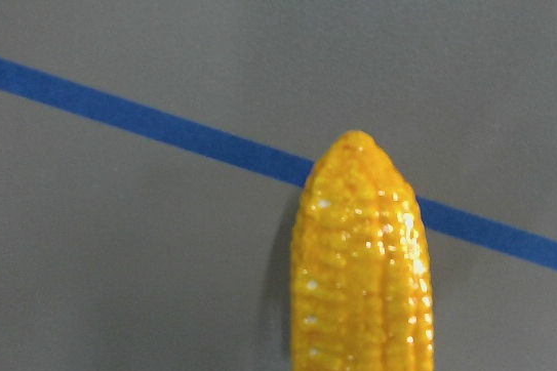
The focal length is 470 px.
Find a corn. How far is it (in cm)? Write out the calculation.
Location: (360, 262)
Edge pixels: (291, 262), (428, 262)
Apparent size = 428 - 291 = 137 px
Physical size ≈ 3.6 cm
Depth = focal length × physical size / apparent size = 470 × 3.6 / 137 = 12.4 cm
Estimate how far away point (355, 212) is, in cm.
12.2
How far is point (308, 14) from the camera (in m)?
0.156
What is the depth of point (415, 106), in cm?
16.2
